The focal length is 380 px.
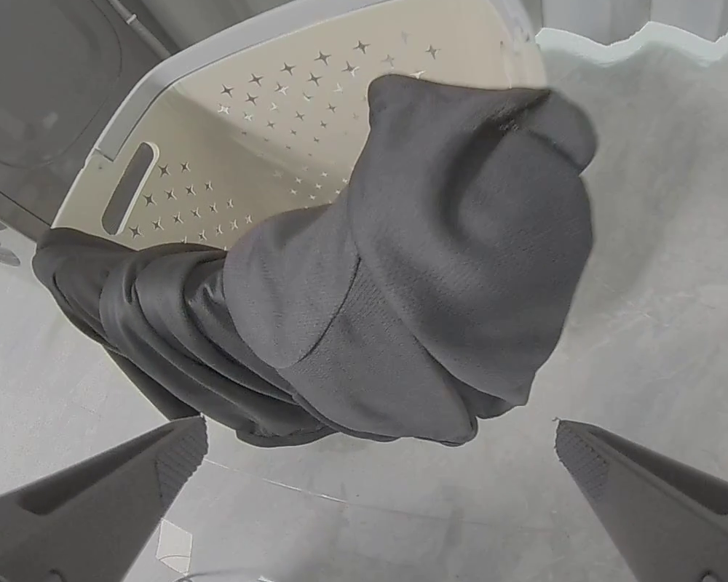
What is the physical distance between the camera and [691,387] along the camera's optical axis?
0.334 metres

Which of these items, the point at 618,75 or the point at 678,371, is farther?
the point at 618,75

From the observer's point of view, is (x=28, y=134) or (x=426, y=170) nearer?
(x=426, y=170)

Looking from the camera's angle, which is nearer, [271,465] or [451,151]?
[451,151]

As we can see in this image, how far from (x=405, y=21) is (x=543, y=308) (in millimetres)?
267

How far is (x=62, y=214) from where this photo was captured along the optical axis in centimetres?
27.9

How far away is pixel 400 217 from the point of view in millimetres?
113

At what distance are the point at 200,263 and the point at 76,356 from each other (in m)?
0.837

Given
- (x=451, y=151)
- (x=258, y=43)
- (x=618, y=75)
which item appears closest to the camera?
(x=451, y=151)

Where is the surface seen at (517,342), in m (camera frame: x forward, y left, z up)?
(0.146, -0.061, -0.022)

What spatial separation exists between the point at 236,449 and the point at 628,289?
567mm

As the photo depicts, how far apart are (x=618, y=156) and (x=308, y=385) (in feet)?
1.795

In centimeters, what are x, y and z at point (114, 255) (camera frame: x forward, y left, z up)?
(24.4, 18.0, 2.1)

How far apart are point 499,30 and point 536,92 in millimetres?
150

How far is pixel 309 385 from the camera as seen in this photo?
0.612 ft

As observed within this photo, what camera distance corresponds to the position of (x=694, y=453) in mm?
309

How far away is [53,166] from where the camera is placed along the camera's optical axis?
414 mm

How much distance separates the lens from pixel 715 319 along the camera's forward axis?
0.344 m

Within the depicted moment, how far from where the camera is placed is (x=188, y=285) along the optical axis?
20.4 cm

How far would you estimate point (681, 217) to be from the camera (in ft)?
1.313

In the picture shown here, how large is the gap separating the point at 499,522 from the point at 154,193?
51.3 cm

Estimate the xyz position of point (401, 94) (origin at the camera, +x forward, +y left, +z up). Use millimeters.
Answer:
(124, -13, 71)

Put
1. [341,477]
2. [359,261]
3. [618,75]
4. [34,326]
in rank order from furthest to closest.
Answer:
[34,326], [618,75], [341,477], [359,261]
